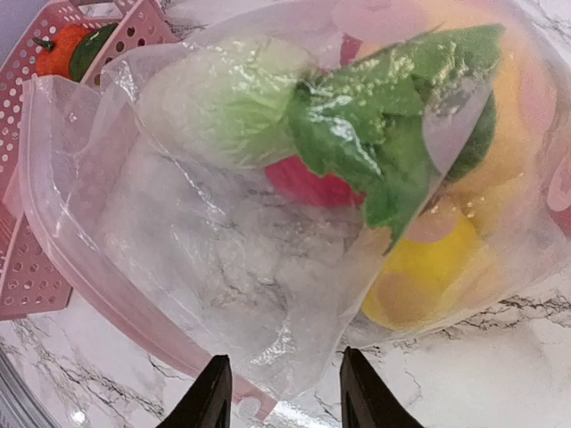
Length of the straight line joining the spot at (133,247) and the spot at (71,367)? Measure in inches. 5.5 in.
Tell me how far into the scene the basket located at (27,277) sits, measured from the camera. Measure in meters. 0.174 m.
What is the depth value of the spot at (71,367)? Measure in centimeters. 21.5 cm.
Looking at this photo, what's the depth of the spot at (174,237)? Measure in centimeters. 21.8 cm.
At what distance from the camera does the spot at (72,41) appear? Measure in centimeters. 23.7 cm.
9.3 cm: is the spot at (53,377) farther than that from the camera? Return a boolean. True
